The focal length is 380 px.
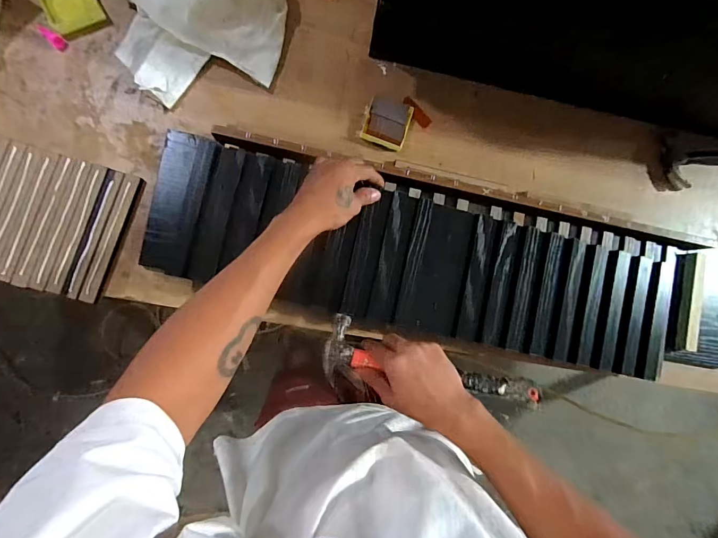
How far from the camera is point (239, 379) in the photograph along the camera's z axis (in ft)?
4.572

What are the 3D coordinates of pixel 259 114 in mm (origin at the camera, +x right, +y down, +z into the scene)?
(-141, -219, 539)

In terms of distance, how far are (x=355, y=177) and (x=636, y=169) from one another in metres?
0.494

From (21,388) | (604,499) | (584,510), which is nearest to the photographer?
(584,510)

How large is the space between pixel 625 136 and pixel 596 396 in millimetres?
1576

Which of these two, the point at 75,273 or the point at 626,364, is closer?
the point at 75,273

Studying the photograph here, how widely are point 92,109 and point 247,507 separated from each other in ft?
1.774

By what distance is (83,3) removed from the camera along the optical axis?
1.706ft

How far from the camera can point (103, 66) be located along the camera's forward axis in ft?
1.719

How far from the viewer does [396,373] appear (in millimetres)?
410

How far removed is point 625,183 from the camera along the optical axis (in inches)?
24.04

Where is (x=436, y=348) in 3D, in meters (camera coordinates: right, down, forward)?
(0.090, 0.093, 0.439)

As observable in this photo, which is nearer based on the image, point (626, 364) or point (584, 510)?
point (584, 510)

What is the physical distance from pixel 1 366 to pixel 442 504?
5.464 feet

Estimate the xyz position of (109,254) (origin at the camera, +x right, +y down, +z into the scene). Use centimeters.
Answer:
(-33.2, -1.9, 50.6)

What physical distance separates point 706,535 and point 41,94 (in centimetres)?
274.4

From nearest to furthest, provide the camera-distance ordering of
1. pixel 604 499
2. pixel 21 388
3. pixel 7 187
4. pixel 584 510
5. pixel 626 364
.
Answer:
pixel 584 510
pixel 7 187
pixel 626 364
pixel 21 388
pixel 604 499

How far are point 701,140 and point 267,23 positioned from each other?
2.313 ft

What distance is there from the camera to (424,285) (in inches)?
20.45

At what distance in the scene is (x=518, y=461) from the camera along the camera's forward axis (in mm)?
369

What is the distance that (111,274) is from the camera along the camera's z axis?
506 mm

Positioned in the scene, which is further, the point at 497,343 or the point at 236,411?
the point at 236,411

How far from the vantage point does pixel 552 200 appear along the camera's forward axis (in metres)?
0.562
